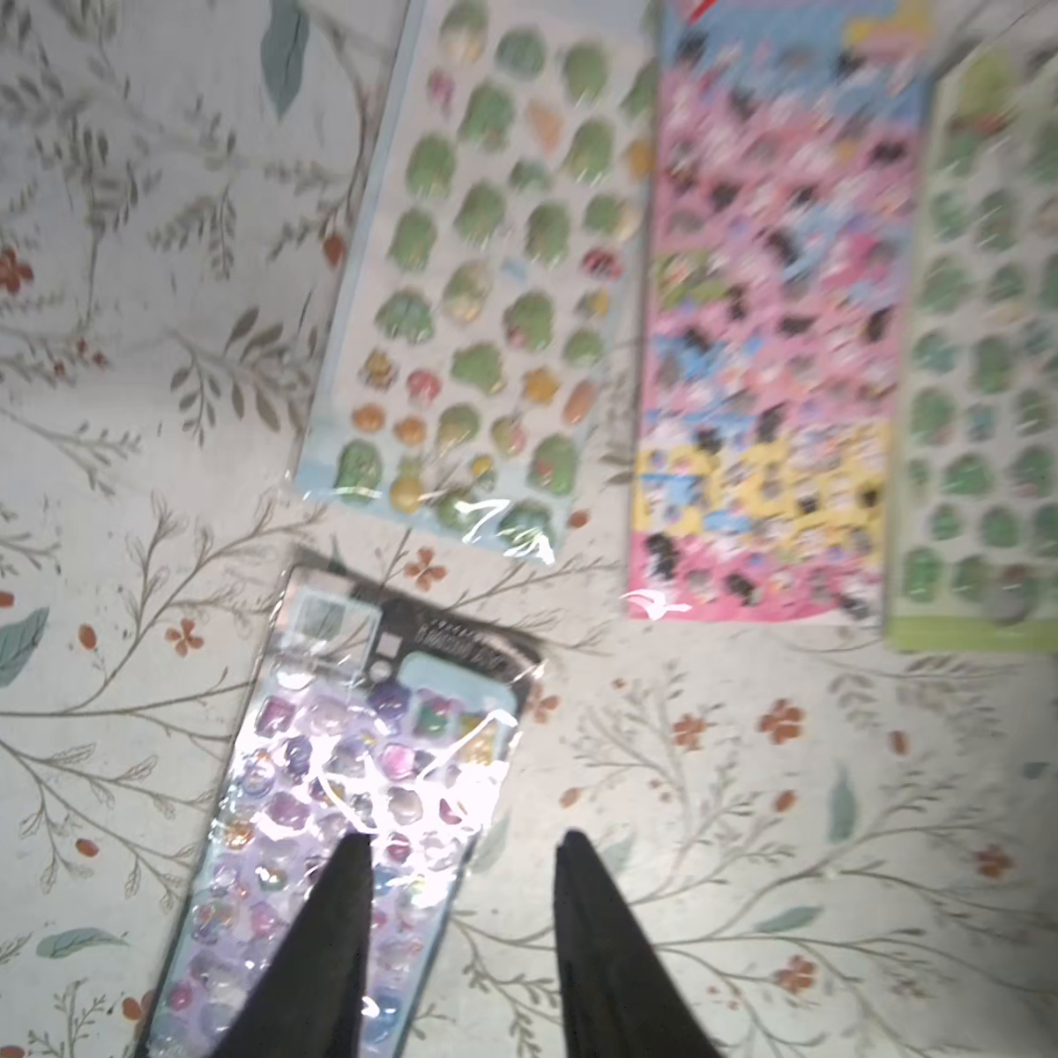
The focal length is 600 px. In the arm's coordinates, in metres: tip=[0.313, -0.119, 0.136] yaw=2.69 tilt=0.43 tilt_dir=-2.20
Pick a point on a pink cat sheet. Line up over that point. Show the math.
Pink cat sheet: at (791, 90)
Where the gripper would land: (432, 664)
Error right in the image: about 0.124 m
Error up in the image: about 0.187 m
Image right, in the arm's axes = (cos(yaw), sin(yaw)) = (cos(2.69), sin(2.69)) = (-0.900, 0.436)
Image up, in the arm's axes = (-sin(yaw), cos(yaw)) = (-0.436, -0.900)
Move = error right * image right + error up * image up = 0.124 * (-0.900, 0.436) + 0.187 * (-0.436, -0.900) = (-0.193, -0.114) m
Target = tip + move = (0.313, -0.119) + (-0.193, -0.114) = (0.120, -0.233) m
Length of the move = sqrt((-0.193)^2 + (-0.114)^2) = 0.224 m
Lined up already (within 0.02 m)? 0.224 >= 0.02, so no
